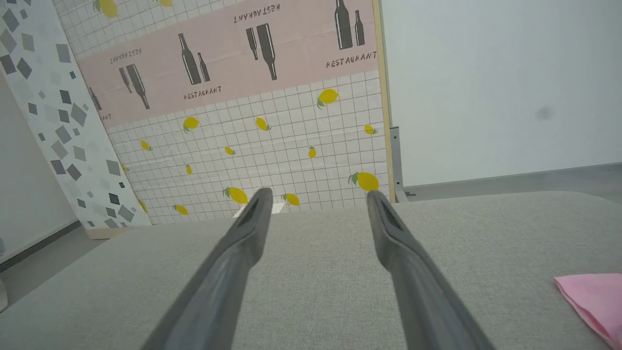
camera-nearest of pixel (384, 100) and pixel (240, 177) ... Pixel (384, 100)
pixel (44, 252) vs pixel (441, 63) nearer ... Pixel (441, 63)
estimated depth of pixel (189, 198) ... 115.1cm
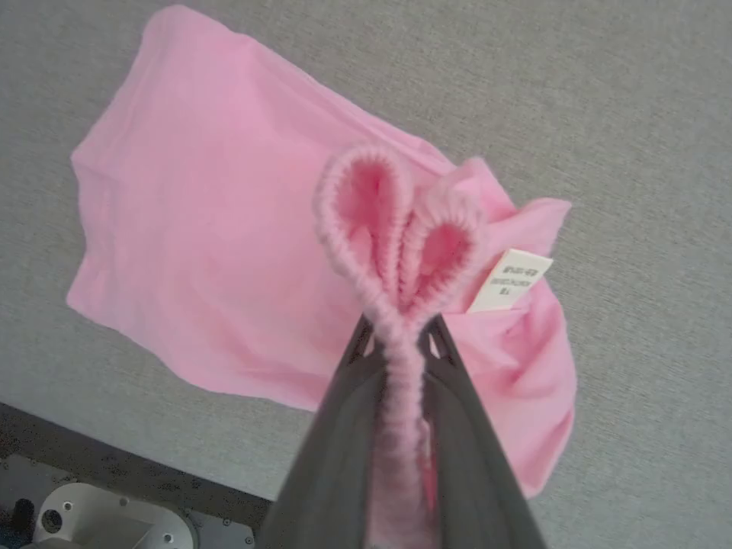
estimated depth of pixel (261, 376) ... 19.5cm
